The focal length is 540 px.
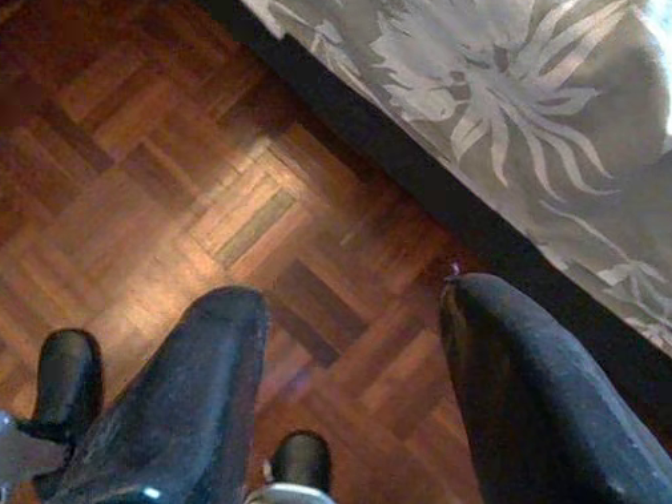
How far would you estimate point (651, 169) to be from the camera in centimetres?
32.4

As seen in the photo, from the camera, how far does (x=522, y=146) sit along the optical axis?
396mm

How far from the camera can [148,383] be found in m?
0.065

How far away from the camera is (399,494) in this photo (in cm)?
62.9

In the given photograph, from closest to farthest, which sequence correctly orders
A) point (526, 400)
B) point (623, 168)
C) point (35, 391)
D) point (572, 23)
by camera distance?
1. point (526, 400)
2. point (572, 23)
3. point (623, 168)
4. point (35, 391)

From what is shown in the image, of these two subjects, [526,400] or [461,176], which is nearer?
[526,400]

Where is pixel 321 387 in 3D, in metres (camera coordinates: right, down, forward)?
(-0.020, 0.168, 0.652)

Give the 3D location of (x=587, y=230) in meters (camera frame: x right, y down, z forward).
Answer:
(0.195, -0.016, 0.413)

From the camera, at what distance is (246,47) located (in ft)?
2.299

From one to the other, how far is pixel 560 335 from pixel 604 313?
0.468m

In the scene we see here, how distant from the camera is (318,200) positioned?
2.231 feet

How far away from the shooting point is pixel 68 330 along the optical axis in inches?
25.12

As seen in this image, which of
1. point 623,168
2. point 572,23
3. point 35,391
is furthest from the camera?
point 35,391

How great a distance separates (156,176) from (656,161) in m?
0.563

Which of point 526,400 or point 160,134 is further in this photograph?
point 160,134

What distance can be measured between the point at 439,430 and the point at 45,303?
514mm

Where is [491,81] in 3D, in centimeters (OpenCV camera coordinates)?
(10.6, -11.6, 36.8)

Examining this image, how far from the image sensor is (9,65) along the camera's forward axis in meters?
0.710

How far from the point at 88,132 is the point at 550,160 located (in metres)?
0.575

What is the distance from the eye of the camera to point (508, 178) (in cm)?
43.7

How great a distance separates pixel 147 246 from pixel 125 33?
0.938 feet

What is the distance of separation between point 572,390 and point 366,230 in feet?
2.019
